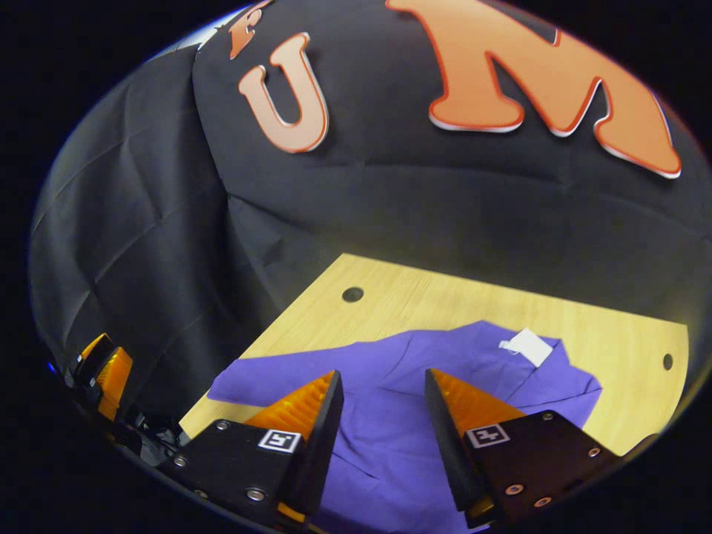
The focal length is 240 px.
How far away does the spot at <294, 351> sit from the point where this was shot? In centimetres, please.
45.5
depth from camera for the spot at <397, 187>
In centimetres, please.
39.1
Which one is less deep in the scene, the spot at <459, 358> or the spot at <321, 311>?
spot at <459, 358>
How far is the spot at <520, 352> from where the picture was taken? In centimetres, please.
32.9
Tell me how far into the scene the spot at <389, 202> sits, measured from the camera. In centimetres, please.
43.2
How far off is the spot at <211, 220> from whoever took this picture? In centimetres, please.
66.9
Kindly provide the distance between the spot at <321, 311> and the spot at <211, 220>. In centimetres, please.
51.0
